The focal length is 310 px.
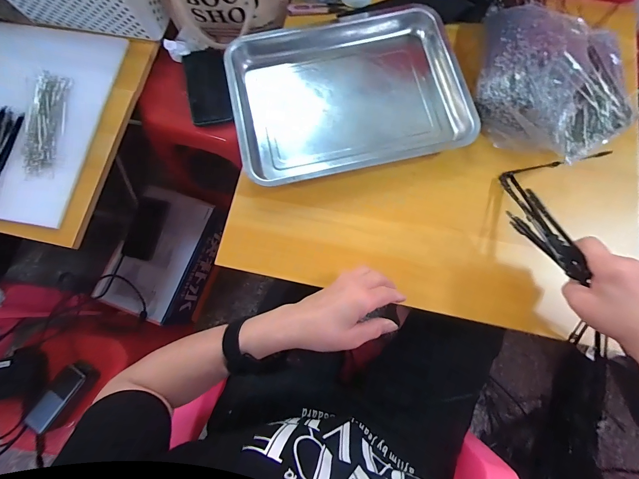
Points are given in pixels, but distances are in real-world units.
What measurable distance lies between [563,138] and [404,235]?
0.787ft

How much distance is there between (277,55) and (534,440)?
1114mm

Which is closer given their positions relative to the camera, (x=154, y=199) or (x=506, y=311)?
(x=506, y=311)

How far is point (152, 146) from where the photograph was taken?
74.8 centimetres

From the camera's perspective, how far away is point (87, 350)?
67.8 cm

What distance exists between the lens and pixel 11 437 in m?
0.62

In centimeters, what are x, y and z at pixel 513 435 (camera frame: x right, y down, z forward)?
(52.9, 53.4, 85.4)

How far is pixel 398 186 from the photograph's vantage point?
1.549 ft

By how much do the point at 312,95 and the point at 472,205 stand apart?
0.30 m

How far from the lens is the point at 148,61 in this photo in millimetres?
585

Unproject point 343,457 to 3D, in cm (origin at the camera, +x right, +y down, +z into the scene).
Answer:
(2.6, 24.1, 34.6)

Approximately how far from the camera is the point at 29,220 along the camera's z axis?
0.54 meters

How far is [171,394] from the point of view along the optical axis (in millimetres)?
352

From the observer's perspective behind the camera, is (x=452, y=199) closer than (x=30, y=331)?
Yes

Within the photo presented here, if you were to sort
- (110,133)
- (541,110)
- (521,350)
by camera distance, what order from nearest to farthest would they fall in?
(541,110) → (110,133) → (521,350)

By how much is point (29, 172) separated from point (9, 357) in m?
0.40

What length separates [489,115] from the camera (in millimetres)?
469

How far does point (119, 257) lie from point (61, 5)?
0.51 metres

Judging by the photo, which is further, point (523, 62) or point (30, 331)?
point (30, 331)

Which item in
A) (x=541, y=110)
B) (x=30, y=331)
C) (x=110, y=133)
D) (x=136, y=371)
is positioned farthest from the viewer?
(x=30, y=331)

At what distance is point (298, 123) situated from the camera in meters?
0.50

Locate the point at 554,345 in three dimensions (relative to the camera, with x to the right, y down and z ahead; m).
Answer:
(0.669, 0.302, 0.893)

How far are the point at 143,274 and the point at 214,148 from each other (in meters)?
0.36
